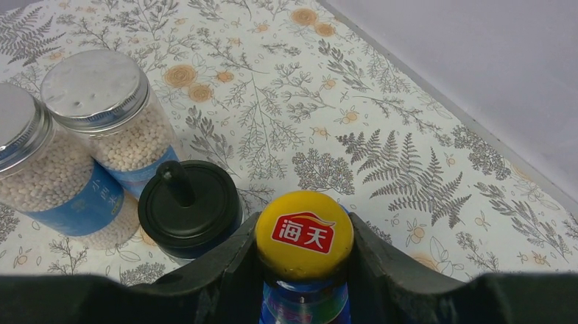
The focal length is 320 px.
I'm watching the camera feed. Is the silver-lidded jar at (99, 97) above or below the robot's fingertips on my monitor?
above

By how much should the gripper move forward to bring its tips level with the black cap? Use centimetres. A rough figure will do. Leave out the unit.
3

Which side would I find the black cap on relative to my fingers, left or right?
left

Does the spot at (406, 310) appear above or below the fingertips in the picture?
below

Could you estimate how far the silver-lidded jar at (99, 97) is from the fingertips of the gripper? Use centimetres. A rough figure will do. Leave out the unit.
14

